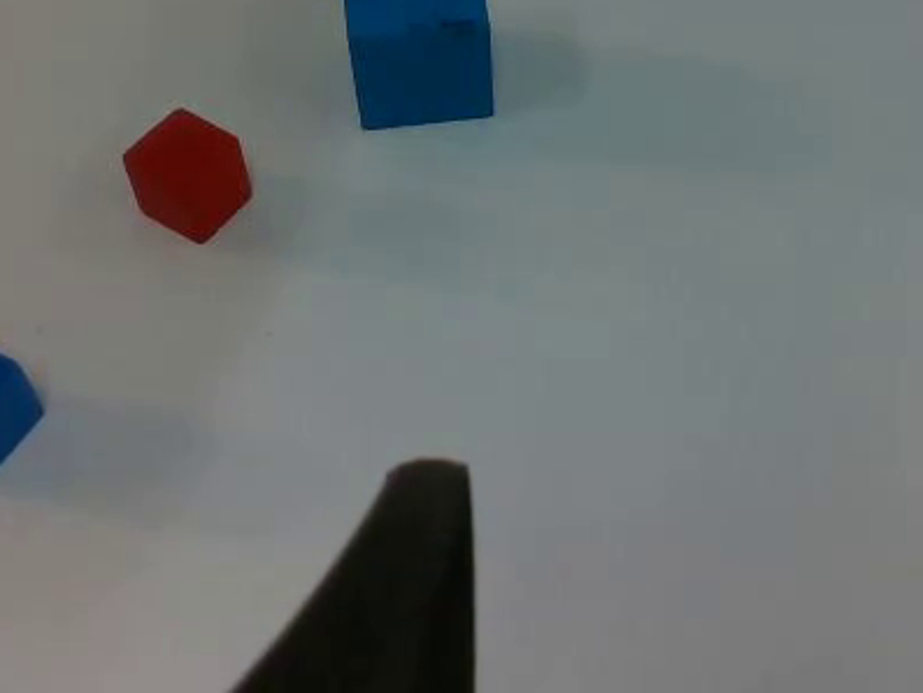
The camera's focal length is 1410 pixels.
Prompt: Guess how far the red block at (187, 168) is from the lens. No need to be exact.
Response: approximately 19 in

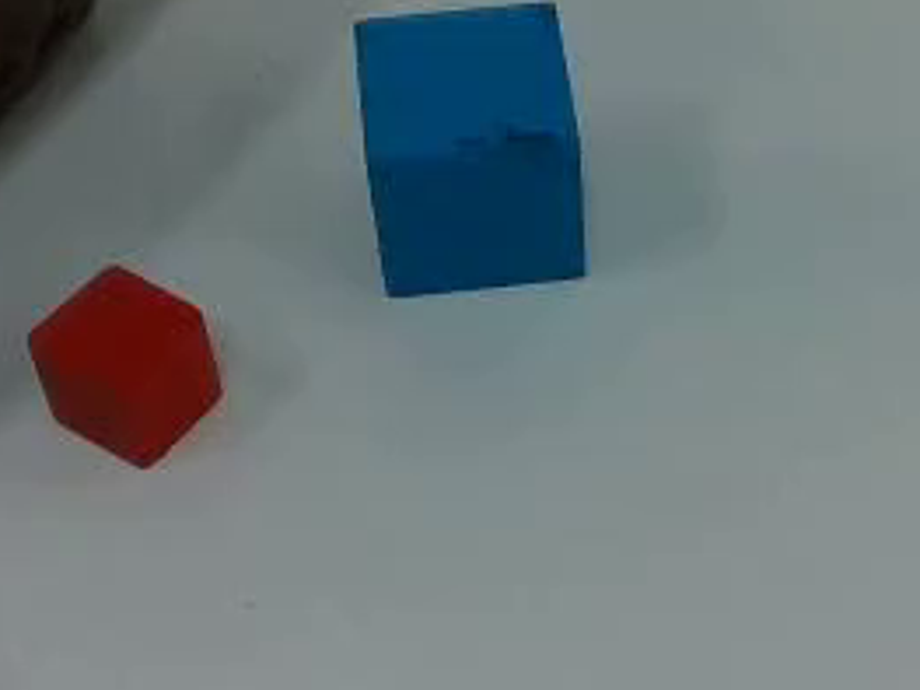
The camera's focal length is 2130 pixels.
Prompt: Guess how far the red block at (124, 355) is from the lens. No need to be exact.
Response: approximately 19 in

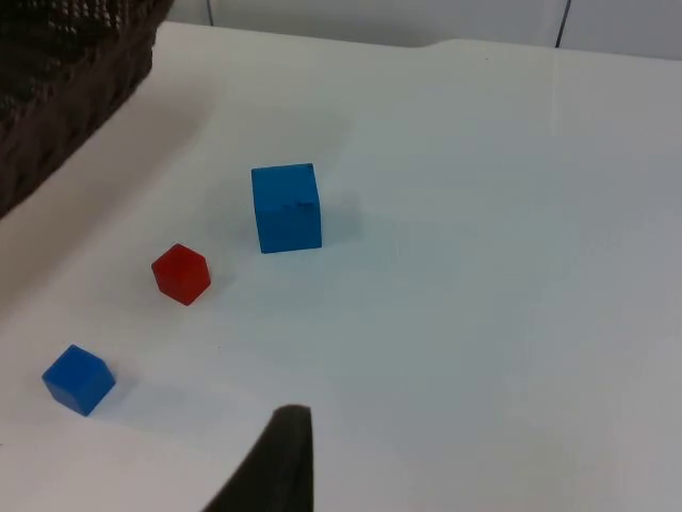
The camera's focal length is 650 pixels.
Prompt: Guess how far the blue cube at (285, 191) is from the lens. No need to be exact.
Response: approximately 19 in

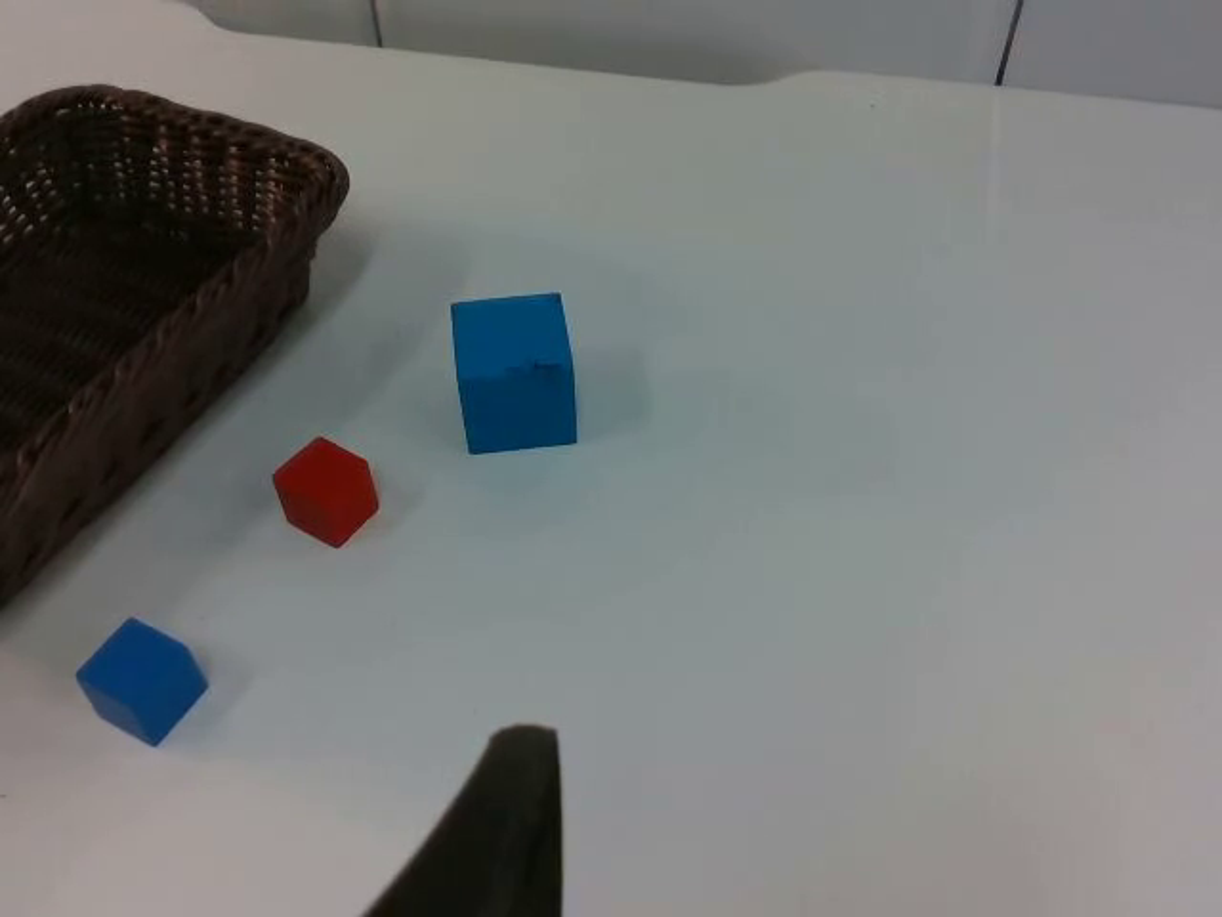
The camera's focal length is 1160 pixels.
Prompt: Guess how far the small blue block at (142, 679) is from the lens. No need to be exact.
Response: approximately 16 in

